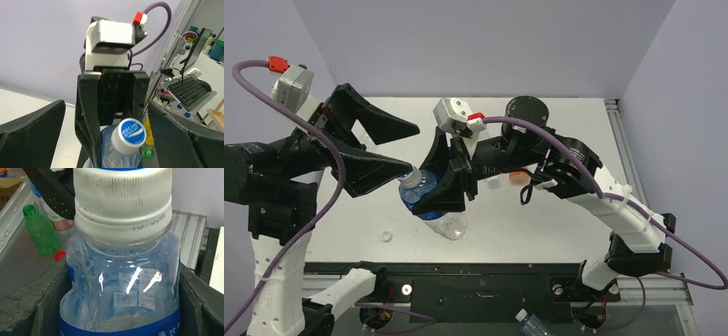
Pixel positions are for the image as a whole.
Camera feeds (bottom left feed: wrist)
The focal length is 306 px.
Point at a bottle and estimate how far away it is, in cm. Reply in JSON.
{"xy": [120, 318], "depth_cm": 9.2}
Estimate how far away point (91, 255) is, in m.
0.096
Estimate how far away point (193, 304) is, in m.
0.091
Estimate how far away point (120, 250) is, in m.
0.092
